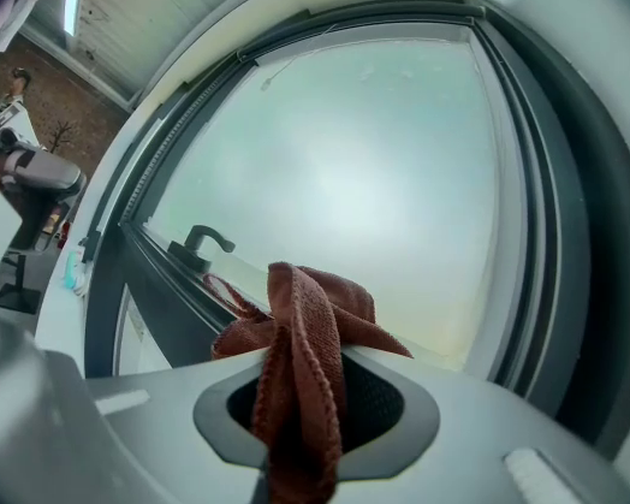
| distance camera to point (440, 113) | 199 millimetres. |
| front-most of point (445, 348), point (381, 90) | Point (445, 348). |
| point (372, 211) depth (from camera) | 197 millimetres. |
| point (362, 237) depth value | 193 millimetres. |
